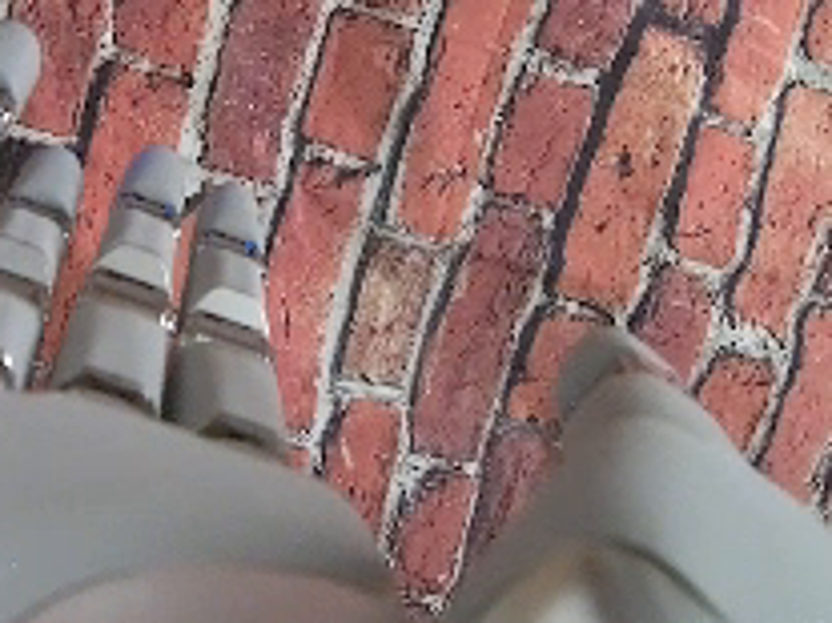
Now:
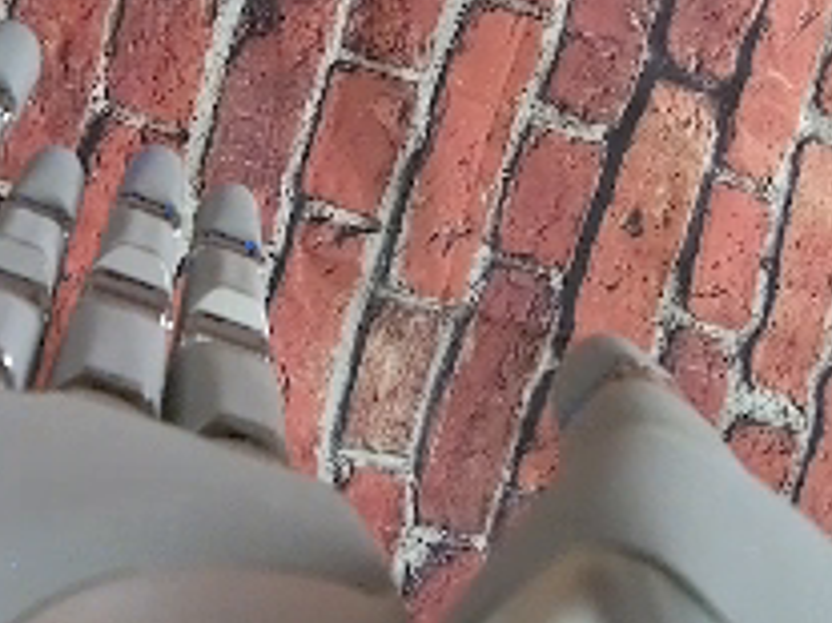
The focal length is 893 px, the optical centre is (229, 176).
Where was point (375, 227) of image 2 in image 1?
[374, 168]
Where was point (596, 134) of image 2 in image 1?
[588, 78]
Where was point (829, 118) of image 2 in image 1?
[815, 63]
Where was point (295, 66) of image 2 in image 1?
[296, 13]
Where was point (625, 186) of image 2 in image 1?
[614, 129]
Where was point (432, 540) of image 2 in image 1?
[426, 466]
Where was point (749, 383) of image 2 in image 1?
[731, 319]
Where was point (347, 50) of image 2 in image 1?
out of view
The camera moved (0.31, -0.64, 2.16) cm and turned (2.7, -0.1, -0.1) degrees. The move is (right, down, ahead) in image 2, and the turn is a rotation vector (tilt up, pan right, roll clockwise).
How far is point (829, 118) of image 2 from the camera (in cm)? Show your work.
Match in image 1: (815, 63)
Lens distortion: small, but non-square pixels can throw off triangulation
Depth ≈ 63.0 cm
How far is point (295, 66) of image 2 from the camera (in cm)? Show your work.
Match in image 1: (296, 13)
Lens distortion: small, but non-square pixels can throw off triangulation
Depth ≈ 57.9 cm
